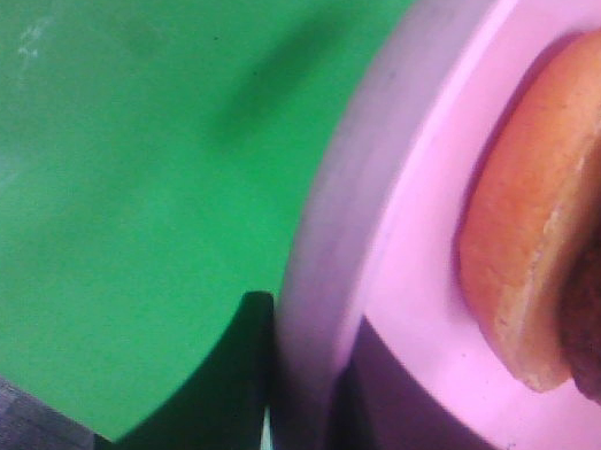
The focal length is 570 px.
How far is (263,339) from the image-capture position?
9.8 centimetres

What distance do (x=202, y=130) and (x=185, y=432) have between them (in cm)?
18.0

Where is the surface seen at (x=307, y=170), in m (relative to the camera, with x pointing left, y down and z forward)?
(-0.003, -0.026, 0.270)

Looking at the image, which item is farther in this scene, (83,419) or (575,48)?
(83,419)

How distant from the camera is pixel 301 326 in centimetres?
8.9

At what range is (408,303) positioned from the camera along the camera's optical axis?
0.140 m

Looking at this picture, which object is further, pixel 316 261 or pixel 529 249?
pixel 529 249

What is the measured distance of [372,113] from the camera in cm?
8.6

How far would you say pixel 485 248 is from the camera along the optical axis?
0.144 m

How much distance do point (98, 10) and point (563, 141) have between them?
163 mm

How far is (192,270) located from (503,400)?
13.5 cm

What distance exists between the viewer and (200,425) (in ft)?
0.243

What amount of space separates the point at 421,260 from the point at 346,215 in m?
0.060

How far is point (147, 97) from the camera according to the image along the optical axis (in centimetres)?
22.1

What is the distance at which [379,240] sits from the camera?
81mm

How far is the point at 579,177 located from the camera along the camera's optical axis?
0.132 meters

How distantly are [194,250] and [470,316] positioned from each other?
5.16 inches

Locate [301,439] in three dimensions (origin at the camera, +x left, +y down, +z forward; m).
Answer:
(0.000, 0.032, 0.090)

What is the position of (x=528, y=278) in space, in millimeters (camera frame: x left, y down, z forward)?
(-53, 12, 137)

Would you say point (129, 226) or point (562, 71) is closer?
point (562, 71)

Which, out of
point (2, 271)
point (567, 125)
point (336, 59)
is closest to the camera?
point (567, 125)

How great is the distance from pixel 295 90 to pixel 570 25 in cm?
13.7

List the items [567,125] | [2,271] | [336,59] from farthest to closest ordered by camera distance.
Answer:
[336,59] → [2,271] → [567,125]
